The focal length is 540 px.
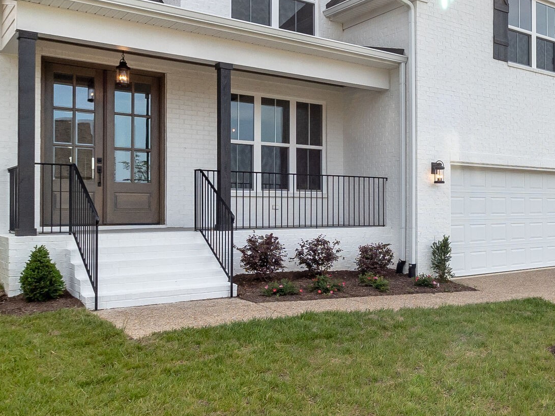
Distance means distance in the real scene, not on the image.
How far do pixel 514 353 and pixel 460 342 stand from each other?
57 centimetres

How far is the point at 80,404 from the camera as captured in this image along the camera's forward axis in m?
4.04

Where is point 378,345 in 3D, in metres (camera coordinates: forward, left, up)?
(5.34, -1.00, -1.34)

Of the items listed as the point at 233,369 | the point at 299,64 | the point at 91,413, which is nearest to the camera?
the point at 91,413

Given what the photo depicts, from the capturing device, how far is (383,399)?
159 inches

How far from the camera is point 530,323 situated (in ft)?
20.6

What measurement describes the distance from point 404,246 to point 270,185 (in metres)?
2.71

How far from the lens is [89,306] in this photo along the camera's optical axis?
687 cm

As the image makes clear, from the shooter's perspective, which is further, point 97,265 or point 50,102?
point 50,102

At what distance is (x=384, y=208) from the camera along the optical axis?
10124 mm

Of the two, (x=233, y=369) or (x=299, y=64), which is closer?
(x=233, y=369)

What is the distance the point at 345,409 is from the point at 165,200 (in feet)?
20.9

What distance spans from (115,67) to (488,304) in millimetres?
6925

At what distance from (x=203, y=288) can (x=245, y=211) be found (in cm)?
267

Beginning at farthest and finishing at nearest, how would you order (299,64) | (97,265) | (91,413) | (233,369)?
1. (299,64)
2. (97,265)
3. (233,369)
4. (91,413)

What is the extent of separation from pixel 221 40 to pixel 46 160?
3294 millimetres

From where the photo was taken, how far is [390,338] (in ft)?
18.4

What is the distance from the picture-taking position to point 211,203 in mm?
8959

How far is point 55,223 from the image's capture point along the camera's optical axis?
30.5ft

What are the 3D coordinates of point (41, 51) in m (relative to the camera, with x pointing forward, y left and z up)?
(8.72, 3.47, 2.37)

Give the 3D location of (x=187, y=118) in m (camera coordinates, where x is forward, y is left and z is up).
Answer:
(9.67, 1.50, 1.55)

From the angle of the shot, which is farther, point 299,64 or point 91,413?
point 299,64

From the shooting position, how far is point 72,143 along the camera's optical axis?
367 inches
